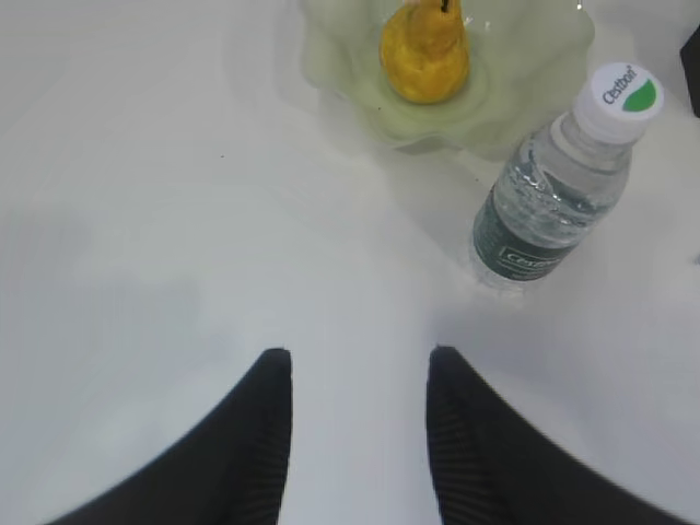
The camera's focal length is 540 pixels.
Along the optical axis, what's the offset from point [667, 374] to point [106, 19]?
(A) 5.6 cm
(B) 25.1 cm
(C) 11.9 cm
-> (C) 11.9 cm
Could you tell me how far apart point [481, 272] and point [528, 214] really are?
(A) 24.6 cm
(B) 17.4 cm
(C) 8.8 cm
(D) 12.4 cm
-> (C) 8.8 cm
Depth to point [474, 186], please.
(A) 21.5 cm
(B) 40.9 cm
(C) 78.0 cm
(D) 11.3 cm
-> (B) 40.9 cm
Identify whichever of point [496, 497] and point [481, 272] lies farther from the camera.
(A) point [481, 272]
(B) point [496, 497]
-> (A) point [481, 272]
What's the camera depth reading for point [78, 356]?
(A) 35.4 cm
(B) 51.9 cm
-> (A) 35.4 cm
